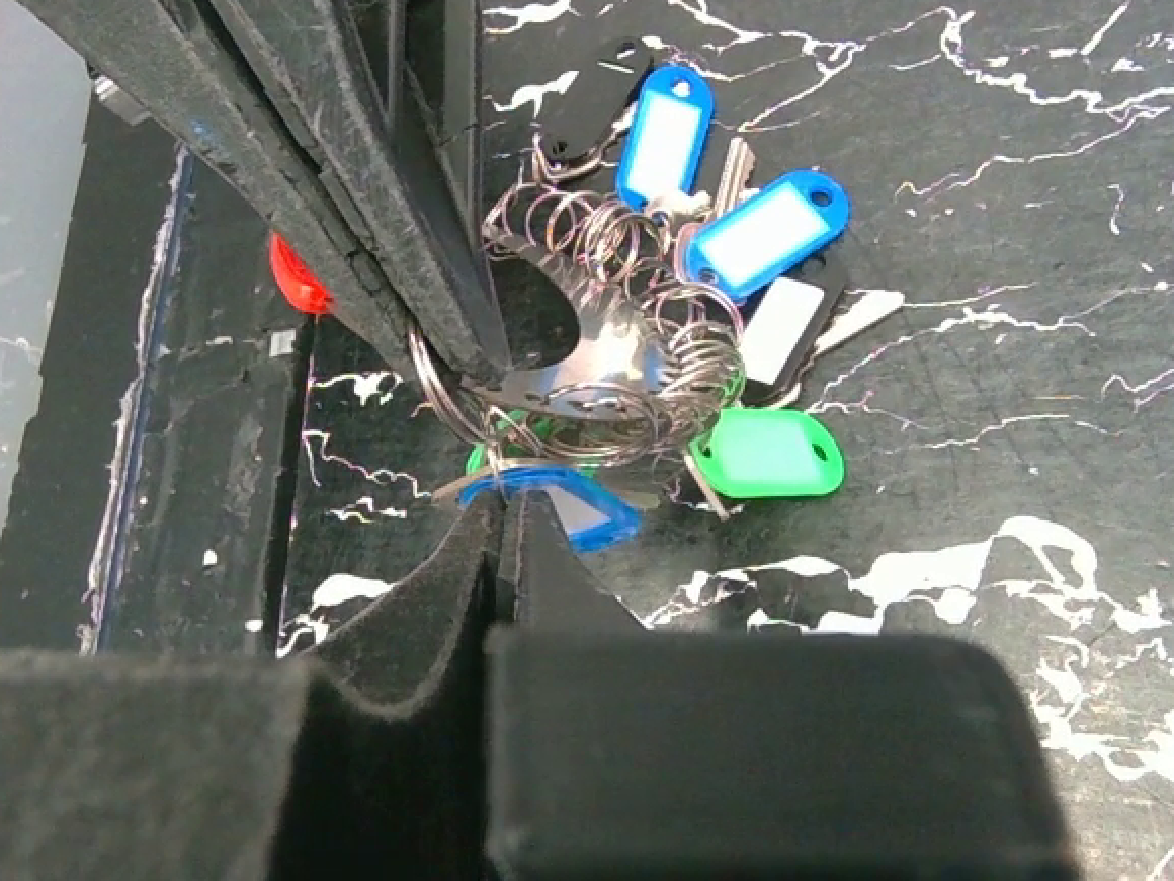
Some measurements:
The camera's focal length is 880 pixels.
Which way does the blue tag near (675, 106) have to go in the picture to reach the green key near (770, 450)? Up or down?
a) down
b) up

a

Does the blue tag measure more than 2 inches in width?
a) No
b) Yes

a

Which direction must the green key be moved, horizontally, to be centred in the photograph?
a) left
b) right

a

